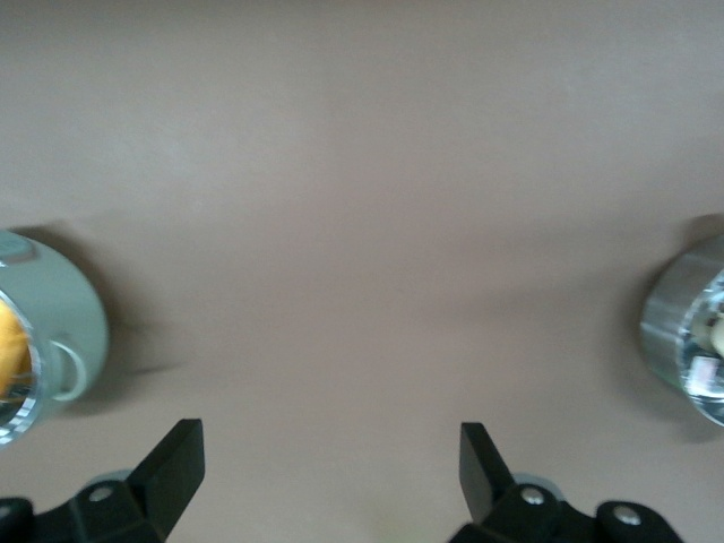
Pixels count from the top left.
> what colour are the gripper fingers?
The gripper fingers are black.
> Is pixel (597, 267) more distant from the camera than 700 mm?
no
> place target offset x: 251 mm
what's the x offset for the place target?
251 mm
> Tell me which of pixel (119, 126) and pixel (127, 429) sits nearer to the lens.
pixel (119, 126)
> Need to know the nearer one: the pot at (70, 328) or pixel (553, 497).
pixel (553, 497)
> Pixel (272, 119) — depth (mm)?
530 mm
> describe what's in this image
A wrist-camera view of a plain pale surface with two round metallic-looking containers cut off at the left and right edges, and two dark gripper fingers at the bottom.
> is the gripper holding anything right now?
No, there's nothing between the fingers.
